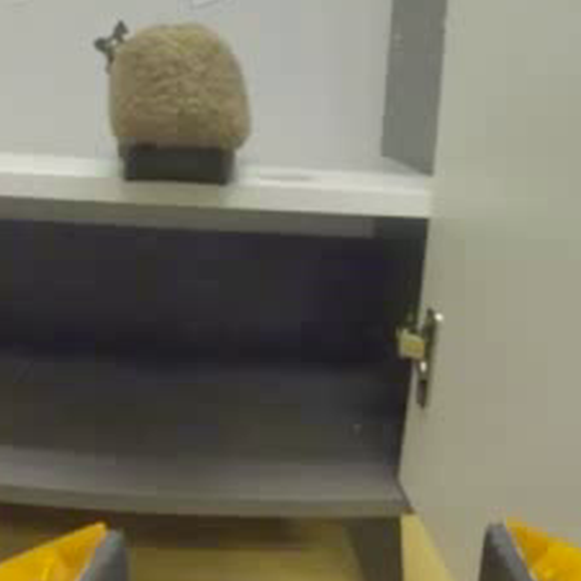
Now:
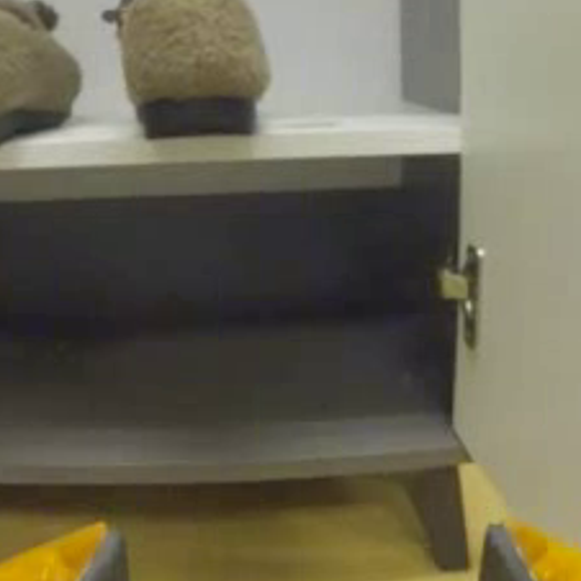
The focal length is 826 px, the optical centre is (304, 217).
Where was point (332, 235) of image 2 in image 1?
[299, 283]
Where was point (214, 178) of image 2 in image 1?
[189, 218]
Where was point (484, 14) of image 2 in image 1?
[465, 79]
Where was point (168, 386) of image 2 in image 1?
[123, 416]
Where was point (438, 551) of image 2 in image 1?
out of view
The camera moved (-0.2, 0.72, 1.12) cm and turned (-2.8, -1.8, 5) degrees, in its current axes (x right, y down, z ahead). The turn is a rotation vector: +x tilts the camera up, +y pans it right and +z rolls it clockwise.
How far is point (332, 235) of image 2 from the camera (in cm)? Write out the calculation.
Same point in image 1: (299, 283)
Lens distortion: too large to triangulate
Depth by eye ≈ 65.0 cm
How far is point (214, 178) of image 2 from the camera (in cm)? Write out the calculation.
Same point in image 1: (189, 218)
Lens distortion: small
With the camera's turn undone = (189, 218) rotated by (2.8, 1.8, -5) degrees = (214, 187)
Shift in y = 187 − 178 = 9 px, too small to triangulate
Depth by eye ≈ 63.6 cm
